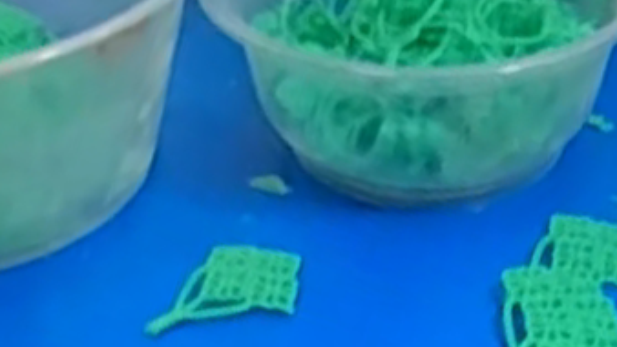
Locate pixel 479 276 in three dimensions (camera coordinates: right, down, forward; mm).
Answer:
(46, 28, 350)

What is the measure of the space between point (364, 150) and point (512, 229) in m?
0.05

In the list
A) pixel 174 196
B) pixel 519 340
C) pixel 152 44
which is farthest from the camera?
pixel 174 196

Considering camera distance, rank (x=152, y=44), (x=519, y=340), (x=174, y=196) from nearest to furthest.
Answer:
(x=519, y=340) < (x=152, y=44) < (x=174, y=196)

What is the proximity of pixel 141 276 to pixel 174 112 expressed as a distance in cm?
7.8

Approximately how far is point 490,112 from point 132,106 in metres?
0.10

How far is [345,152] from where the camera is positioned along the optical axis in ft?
1.24

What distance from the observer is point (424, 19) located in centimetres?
37.2

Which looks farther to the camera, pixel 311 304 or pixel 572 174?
pixel 572 174

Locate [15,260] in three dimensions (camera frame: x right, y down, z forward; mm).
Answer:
(-81, 24, 370)

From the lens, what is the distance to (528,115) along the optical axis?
37.3 cm

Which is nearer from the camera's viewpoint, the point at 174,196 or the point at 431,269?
the point at 431,269

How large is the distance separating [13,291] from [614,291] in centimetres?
16.5

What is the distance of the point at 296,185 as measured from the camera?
15.44 inches

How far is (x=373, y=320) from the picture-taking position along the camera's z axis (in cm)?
34.2

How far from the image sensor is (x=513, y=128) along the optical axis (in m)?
0.37

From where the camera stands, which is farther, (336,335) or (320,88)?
(320,88)

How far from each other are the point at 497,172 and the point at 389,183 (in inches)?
1.28

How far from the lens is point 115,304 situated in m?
0.36

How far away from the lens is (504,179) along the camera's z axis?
1.248 ft

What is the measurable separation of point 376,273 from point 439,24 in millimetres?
74

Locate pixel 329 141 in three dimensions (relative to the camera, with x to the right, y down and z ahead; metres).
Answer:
(0.006, -0.009, 0.379)

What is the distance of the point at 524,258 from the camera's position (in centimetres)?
35.5
